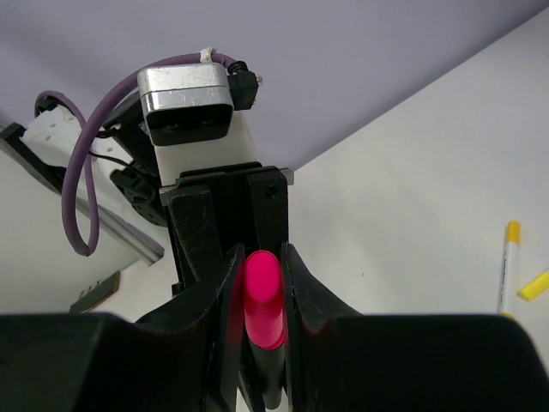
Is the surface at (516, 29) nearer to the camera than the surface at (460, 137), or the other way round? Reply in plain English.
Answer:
I'd say the surface at (460, 137).
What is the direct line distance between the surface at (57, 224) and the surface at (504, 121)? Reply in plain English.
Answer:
Looks like 87.1 cm.
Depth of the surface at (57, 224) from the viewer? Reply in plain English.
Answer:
It's roughly 73.6 cm from the lens.
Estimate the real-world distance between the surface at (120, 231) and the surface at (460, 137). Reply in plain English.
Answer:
Roughly 65.1 cm in a straight line.
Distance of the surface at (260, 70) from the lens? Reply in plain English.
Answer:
Roughly 64.1 cm.
